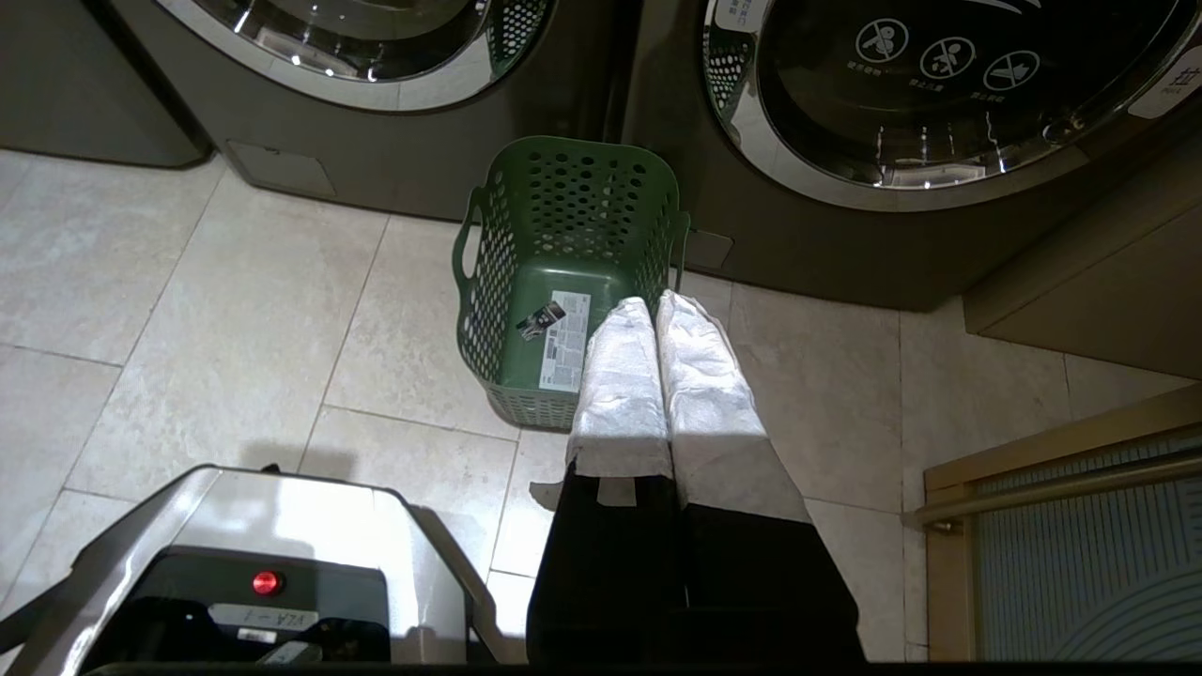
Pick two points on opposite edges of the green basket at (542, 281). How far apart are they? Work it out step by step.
Physical span ≈ 41.8 cm
Opposite edges: (476, 376), (636, 148)
Span in pixels = √((636 − 476)² + (376 − 148)²) = 279 px
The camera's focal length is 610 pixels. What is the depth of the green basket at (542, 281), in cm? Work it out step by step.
Distance from the camera = focal length × physical span ÷ span in pixels = 610 × 41.8 ÷ 279 = 91.4 cm
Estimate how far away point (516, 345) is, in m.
1.104
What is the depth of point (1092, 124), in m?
0.692
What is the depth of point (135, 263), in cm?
109.8
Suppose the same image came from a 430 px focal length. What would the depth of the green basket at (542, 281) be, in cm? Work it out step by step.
Distance from the camera = focal length × physical span ÷ span in pixels = 430 × 41.8 ÷ 279 = 64.4 cm
